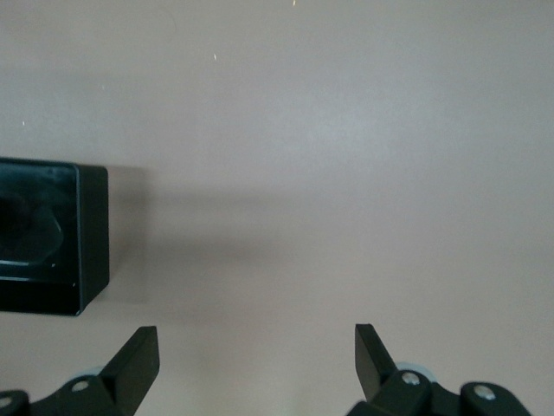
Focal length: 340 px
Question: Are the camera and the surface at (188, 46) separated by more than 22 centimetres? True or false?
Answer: true

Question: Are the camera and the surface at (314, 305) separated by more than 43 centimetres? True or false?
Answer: true

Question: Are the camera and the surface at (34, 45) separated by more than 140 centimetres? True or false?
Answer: false

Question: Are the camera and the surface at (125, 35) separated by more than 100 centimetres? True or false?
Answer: false

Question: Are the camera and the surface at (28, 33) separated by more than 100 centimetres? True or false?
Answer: false

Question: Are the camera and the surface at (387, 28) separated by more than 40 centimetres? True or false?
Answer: true

